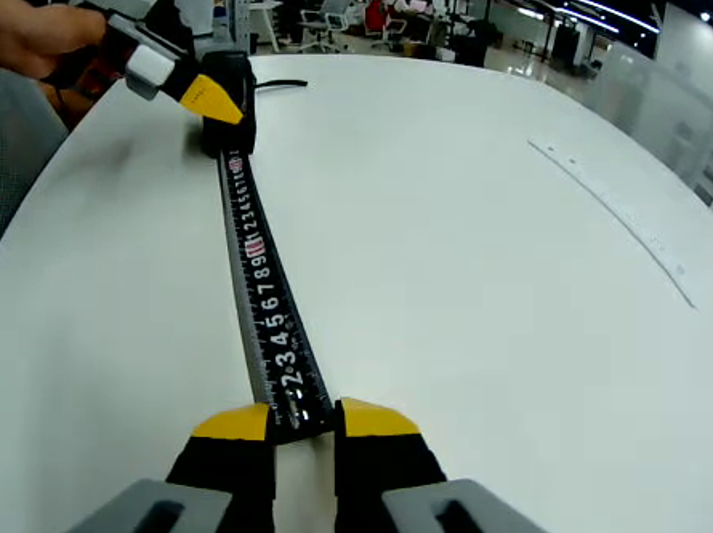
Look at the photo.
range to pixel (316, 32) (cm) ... 364.6
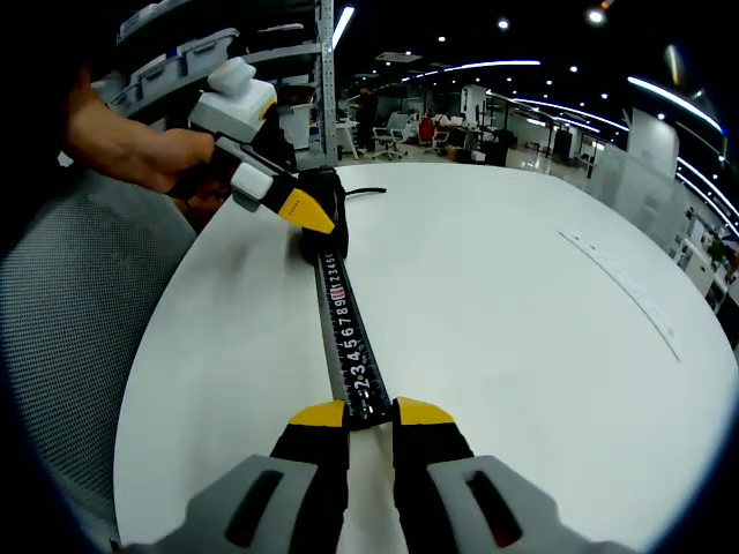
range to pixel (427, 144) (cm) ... 443.1
